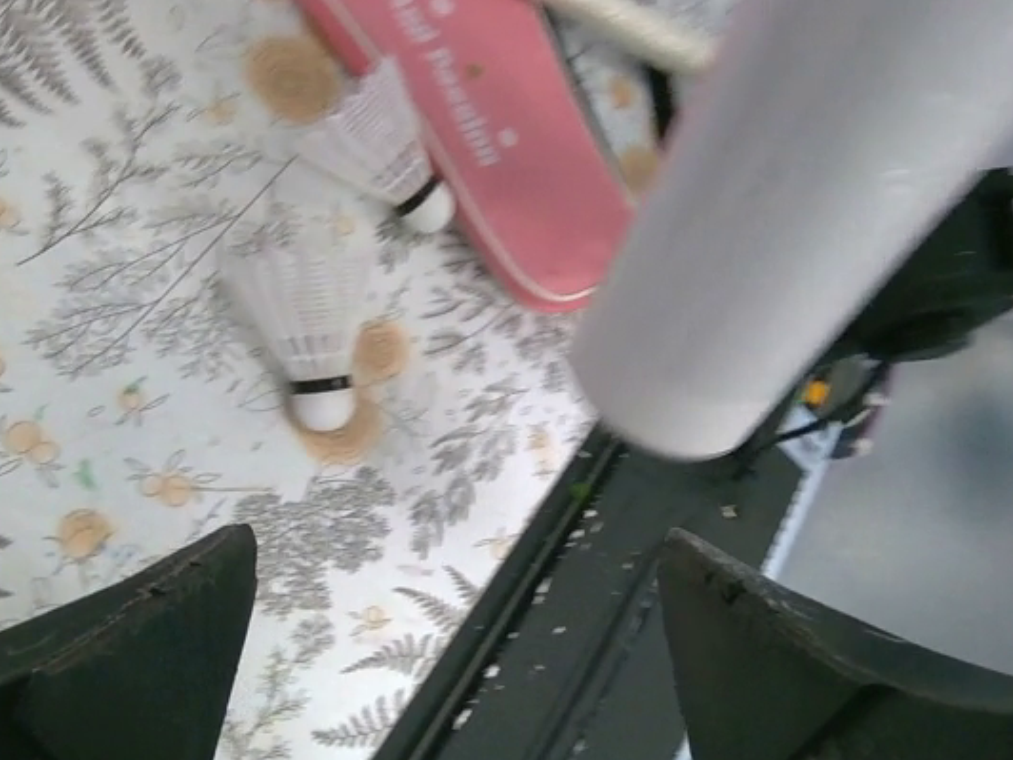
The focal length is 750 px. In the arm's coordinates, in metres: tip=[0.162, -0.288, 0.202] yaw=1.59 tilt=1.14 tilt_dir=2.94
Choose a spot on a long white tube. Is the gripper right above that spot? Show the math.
Long white tube: pixel (850, 109)
Spot straight below the gripper: (259, 583)
Error right in the picture ~ 0.059 m
Error up in the picture ~ 0.084 m
Picture right, in the arm's axes = (cos(yaw), sin(yaw)) = (cos(1.59), sin(1.59)) = (-0.019, 1.000)
Picture up, in the arm's axes = (-sin(yaw), cos(yaw)) = (-1.000, -0.019)
Move = error right * picture right + error up * picture up = 0.059 * (-0.019, 1.000) + 0.084 * (-1.000, -0.019) = (-0.085, 0.057) m
Target = tip + move = (0.162, -0.288) + (-0.085, 0.057) = (0.077, -0.231) m
Distance to move = sqrt((-0.085)**2 + 0.057**2) = 0.102 m
Lined up (within 0.02 m)? 0.102 >= 0.02, so no
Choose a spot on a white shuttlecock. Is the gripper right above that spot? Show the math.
White shuttlecock: pixel (368, 145)
Spot straight below the gripper: (259, 583)
Error right in the picture ~ 0.025 m
Error up in the picture ~ 0.193 m
Picture right, in the arm's axes = (cos(yaw), sin(yaw)) = (cos(1.59), sin(1.59)) = (-0.019, 1.000)
Picture up, in the arm's axes = (-sin(yaw), cos(yaw)) = (-1.000, -0.019)
Move = error right * picture right + error up * picture up = 0.025 * (-0.019, 1.000) + 0.193 * (-1.000, -0.019) = (-0.193, 0.021) m
Target = tip + move = (0.162, -0.288) + (-0.193, 0.021) = (-0.031, -0.267) m
Distance to move = sqrt((-0.193)**2 + 0.021**2) = 0.194 m
Lined up (within 0.02 m)? 0.194 >= 0.02, so no
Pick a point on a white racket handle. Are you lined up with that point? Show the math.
White racket handle: pixel (625, 18)
Spot straight below the gripper: (259, 583)
Error right in the picture ~ 0.177 m
Error up in the picture ~ 0.331 m
Picture right, in the arm's axes = (cos(yaw), sin(yaw)) = (cos(1.59), sin(1.59)) = (-0.019, 1.000)
Picture up, in the arm's axes = (-sin(yaw), cos(yaw)) = (-1.000, -0.019)
Move = error right * picture right + error up * picture up = 0.177 * (-0.019, 1.000) + 0.331 * (-1.000, -0.019) = (-0.334, 0.171) m
Target = tip + move = (0.162, -0.288) + (-0.334, 0.171) = (-0.172, -0.117) m
Distance to move = sqrt((-0.334)**2 + 0.171**2) = 0.375 m
Lined up (within 0.02 m)? 0.375 >= 0.02, so no
